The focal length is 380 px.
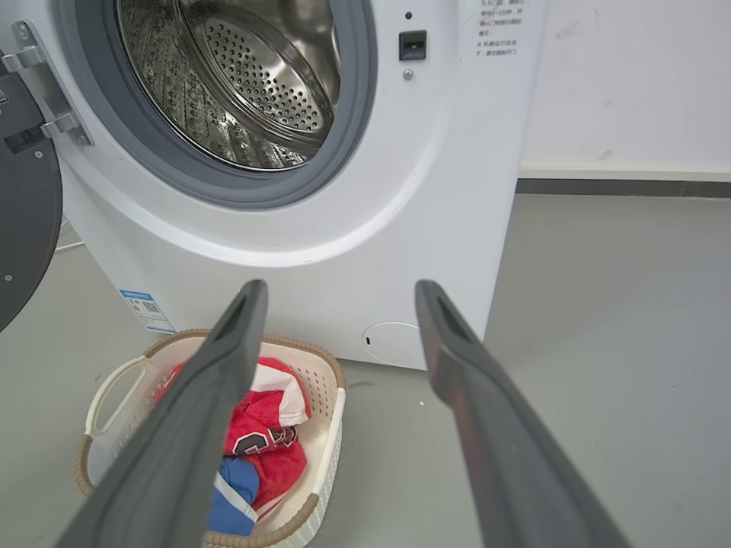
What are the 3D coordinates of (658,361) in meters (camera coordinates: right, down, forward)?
(0.468, 0.140, 0.624)

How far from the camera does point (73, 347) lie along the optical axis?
72.7 centimetres

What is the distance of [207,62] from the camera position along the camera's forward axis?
27.68 inches

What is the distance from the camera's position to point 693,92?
0.792m

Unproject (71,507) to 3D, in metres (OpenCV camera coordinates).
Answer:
(-0.416, 0.332, 0.482)

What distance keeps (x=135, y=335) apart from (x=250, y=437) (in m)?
0.424

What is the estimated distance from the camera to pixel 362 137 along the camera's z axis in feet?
1.240

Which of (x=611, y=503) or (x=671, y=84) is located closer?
(x=611, y=503)

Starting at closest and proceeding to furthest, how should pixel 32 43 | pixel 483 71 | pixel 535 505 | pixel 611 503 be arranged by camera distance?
pixel 535 505, pixel 483 71, pixel 32 43, pixel 611 503

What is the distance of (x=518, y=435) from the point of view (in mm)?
69

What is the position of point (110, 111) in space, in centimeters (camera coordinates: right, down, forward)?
(-30.2, -19.3, 41.0)

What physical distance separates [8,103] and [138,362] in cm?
34.2

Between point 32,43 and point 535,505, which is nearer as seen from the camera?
point 535,505

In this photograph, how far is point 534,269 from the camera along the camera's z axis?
80.4 cm

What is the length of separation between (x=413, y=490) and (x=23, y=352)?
836 millimetres

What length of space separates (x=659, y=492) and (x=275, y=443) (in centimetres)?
49.6

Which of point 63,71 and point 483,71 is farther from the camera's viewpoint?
point 63,71

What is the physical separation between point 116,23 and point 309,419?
568 mm

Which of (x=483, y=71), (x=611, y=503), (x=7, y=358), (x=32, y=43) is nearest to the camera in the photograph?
(x=483, y=71)

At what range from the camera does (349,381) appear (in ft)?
2.070

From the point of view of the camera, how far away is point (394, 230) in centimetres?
42.2

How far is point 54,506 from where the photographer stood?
495mm

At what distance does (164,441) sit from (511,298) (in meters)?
0.755
